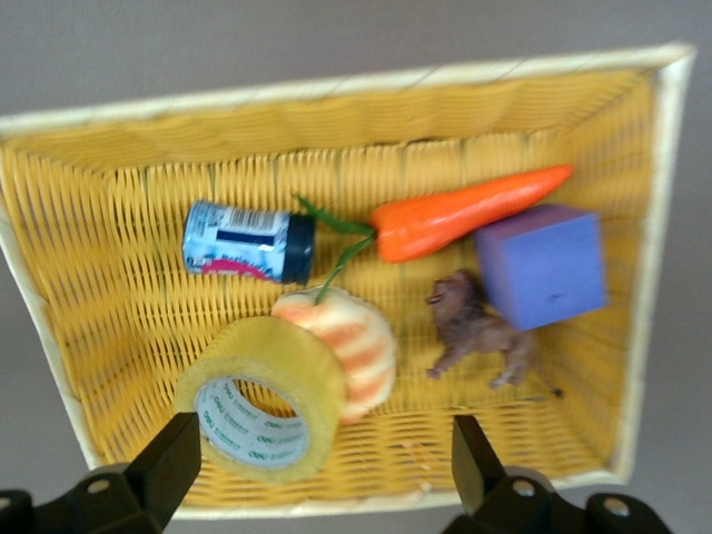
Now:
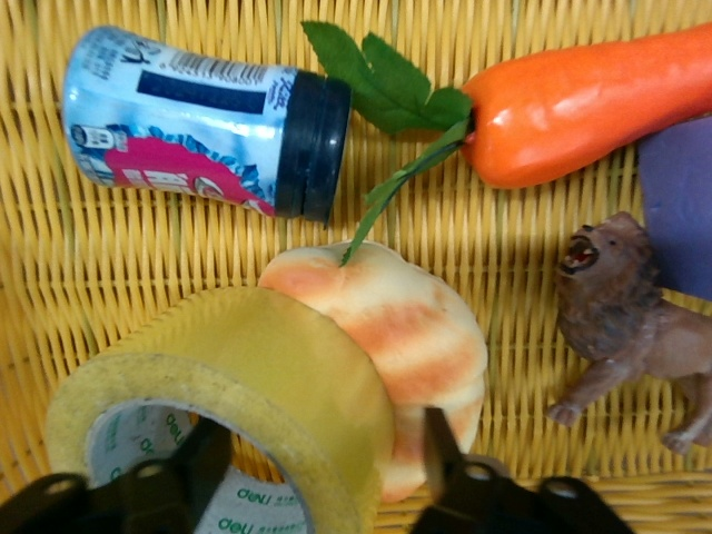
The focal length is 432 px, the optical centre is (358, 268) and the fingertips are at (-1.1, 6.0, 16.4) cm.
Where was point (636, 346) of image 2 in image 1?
[468, 338]
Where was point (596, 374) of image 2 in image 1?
[449, 352]
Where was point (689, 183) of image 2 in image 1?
[489, 256]
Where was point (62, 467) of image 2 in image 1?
[181, 410]
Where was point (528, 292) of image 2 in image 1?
[420, 308]
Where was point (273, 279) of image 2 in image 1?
[279, 312]
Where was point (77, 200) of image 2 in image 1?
[167, 270]
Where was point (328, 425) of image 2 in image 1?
[312, 384]
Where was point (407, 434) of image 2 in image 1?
[353, 387]
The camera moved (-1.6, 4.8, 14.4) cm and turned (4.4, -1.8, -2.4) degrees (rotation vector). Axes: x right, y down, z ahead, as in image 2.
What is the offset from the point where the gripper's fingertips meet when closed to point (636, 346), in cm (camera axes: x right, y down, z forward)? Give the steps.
Same point in image 1: (468, 338)
Lens distortion: small
With the camera's turn undone = (468, 338) rotated by (-4.4, 1.8, 2.4) degrees = (481, 378)
Disparity in x = 481 − 636 = -155 px
Pixels from centre = 481 − 358 = 123 px
Depth = (focal length × move right − pixels from centre × move ahead) / disparity = (432 × (-1.6) − 123 × 14.4) / (-155) = (-691.2 − 1771.2) / (-155) = -2462.4 / (-155) = 15.9 cm
Right of the camera ≈ 10.4 cm
Down from the camera ≈ 2.9 cm
From the fingertips = (right, down, depth) − fingertips = (10.4, 2.9, 15.9) − (-1.1, 6.0, 16.4) = (11.5, -3.1, -0.5) cm
Between the fingers? no
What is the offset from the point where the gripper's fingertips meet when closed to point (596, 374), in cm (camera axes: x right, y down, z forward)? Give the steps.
Same point in image 1: (449, 352)
Lens distortion: small
With the camera's turn undone = (449, 352) rotated by (-4.4, 1.8, 2.4) degrees = (461, 392)
Disparity in x = 461 − 596 = -135 px
Pixels from centre = 461 − 358 = 103 px
Depth = (focal length × move right − pixels from centre × move ahead) / disparity = (432 × (-1.6) − 103 × 14.4) / (-135) = (-691.2 − 1483.2) / (-135) = -2174.4 / (-135) = 16.1 cm
Right of the camera = (x − centre x) × depth / focal length = (596 − 358) × 16.1 / 432 = 8.9 cm
Down from the camera = (y − centre y) × depth / focal length = (374 − 268) × 16.1 / 432 = 4.0 cm
From the fingertips = (right, down, depth) − fingertips = (8.9, 4.0, 16.1) − (-1.1, 6.0, 16.4) = (10.0, -2.0, -0.3) cm
Between the fingers? no
